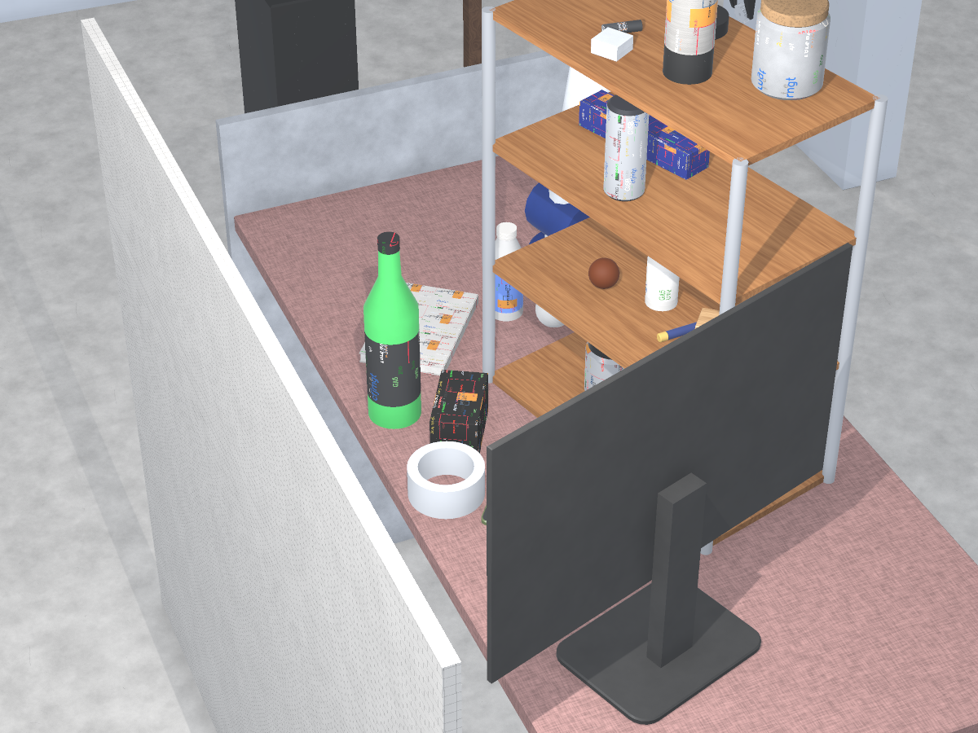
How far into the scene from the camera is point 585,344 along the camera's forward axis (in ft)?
9.801

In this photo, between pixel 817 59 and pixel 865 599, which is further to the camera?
pixel 865 599

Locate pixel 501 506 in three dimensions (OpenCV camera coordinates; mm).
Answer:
(13, 148, 2124)

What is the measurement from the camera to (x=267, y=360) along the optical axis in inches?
92.69

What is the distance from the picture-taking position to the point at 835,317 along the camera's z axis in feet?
7.899

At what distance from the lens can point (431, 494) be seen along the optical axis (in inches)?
105.45

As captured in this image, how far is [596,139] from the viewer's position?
2.695 metres

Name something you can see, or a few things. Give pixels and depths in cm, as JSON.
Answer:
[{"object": "block", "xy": [612, 44], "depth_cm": 245.5}, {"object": "jar", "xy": [790, 48], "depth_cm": 234.1}]

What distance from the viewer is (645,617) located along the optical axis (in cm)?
254.0

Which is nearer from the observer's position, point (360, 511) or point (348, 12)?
point (360, 511)

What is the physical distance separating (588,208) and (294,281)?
2.350 feet

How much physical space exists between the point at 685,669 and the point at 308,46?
78.80 inches

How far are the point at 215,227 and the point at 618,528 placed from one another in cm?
258.8

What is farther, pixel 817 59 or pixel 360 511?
pixel 817 59

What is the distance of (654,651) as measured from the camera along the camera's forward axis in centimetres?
246.8

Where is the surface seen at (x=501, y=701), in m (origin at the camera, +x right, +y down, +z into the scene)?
(0.022, 0.590, 3.540)

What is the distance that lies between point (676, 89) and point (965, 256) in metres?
2.376

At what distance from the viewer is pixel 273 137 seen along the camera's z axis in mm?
3220
